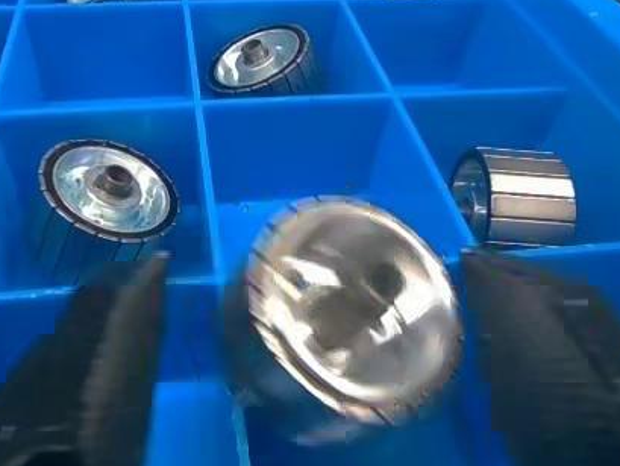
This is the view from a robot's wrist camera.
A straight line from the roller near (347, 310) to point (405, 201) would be sixty-three millimetres long.
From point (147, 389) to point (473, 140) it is one hundred twenty-three millimetres.
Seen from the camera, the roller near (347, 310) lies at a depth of one hundred three millimetres.
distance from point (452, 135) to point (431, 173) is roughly thirty-four millimetres
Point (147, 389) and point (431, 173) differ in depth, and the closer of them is point (147, 389).
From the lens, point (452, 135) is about one hundred seventy-five millimetres away.
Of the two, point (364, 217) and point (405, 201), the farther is point (405, 201).
